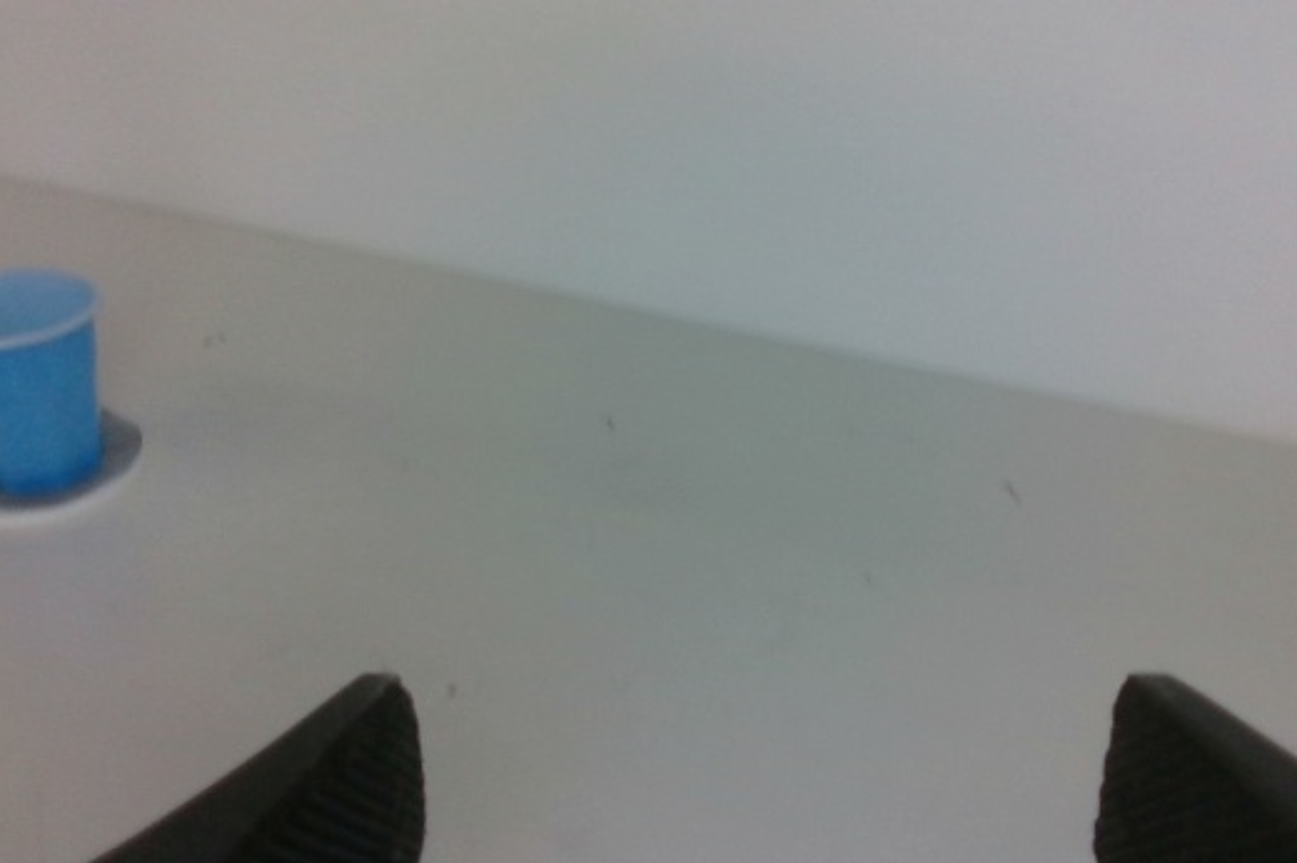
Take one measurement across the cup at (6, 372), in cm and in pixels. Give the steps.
Actual size ≈ 9.5 cm
Endpoints: (3, 270), (11, 494)
Size in the image = √((11 - 3)² + (494 - 270)²) = 224 px
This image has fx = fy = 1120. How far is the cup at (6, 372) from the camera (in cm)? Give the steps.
Distance from the camera = focal length · actual size / size in the image = 1120 · 9.5 / 224 = 47.5 cm
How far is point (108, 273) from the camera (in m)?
0.674
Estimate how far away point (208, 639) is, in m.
0.421
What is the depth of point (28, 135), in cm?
76.8
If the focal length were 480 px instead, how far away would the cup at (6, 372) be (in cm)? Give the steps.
Distance from the camera = focal length · actual size / size in the image = 480 · 9.5 / 224 = 20.4 cm
